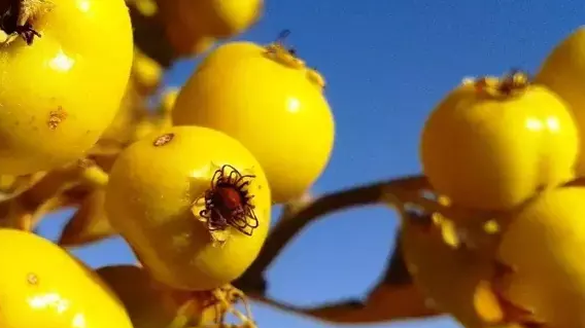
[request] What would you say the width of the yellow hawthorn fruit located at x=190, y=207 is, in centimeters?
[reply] 1.7 cm
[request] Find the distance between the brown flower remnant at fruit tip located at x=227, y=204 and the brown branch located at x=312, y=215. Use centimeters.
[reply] 4.3 cm
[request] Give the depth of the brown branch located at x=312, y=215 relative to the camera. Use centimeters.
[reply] 18.4 cm
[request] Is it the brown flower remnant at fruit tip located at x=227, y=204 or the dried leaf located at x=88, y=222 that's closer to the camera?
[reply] the brown flower remnant at fruit tip
